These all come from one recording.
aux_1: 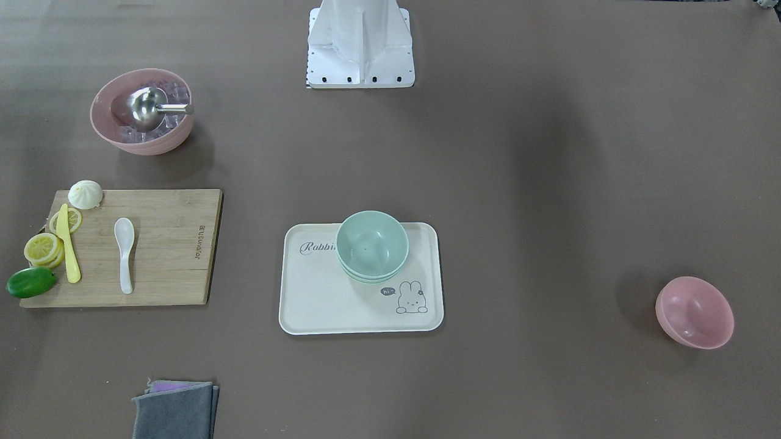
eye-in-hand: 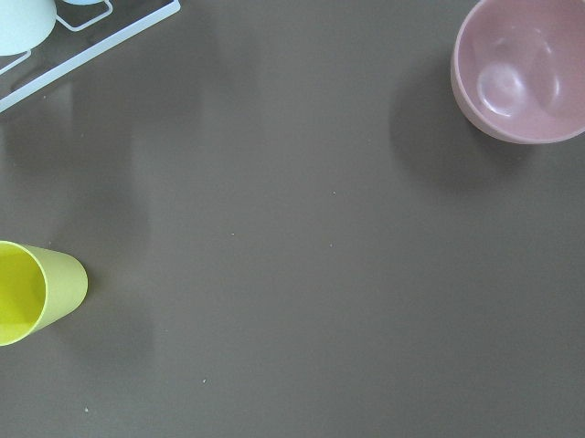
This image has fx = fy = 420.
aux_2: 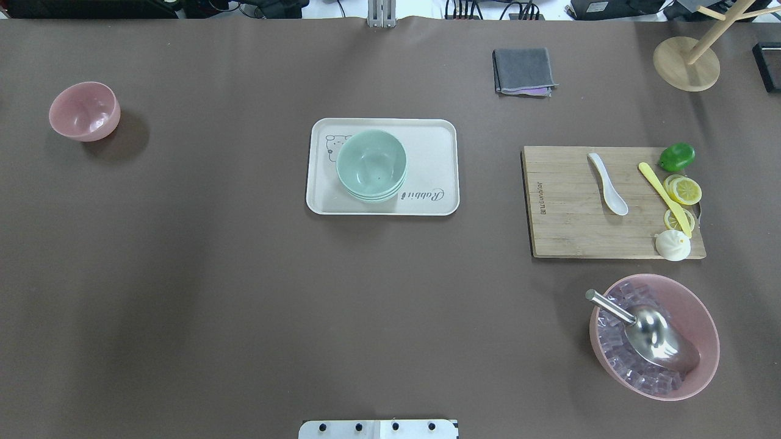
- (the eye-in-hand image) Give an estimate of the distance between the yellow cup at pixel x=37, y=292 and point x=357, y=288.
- About 29.6 cm apart.
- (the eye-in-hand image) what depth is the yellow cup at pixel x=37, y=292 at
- Estimated at 39.2 cm.
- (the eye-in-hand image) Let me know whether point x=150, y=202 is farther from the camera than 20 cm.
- Yes.
